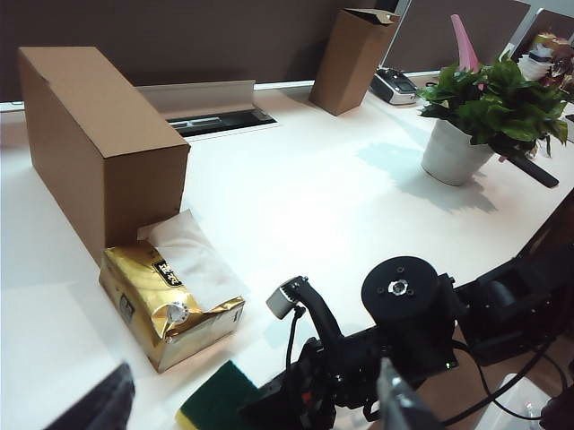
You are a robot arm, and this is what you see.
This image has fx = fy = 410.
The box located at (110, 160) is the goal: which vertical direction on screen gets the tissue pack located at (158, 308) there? up
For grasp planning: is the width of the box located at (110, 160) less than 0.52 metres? yes
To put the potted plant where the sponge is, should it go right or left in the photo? left
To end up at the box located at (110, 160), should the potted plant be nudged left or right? left
